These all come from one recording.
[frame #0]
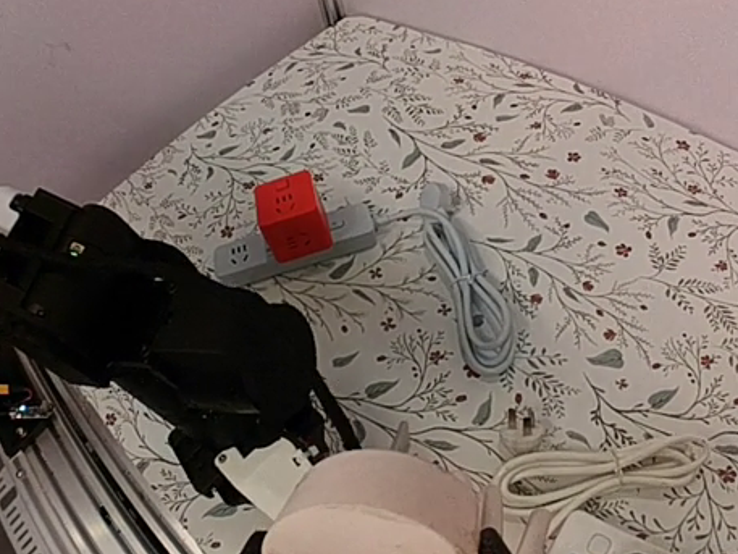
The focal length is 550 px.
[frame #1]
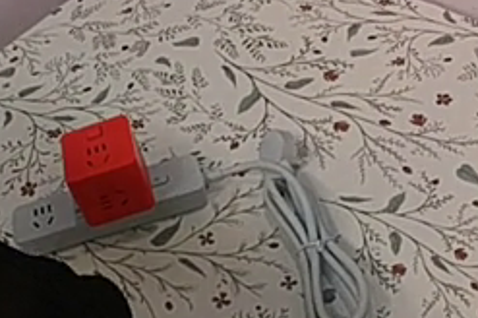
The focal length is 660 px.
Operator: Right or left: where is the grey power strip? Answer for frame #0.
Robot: Left
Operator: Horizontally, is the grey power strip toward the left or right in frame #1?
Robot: Left
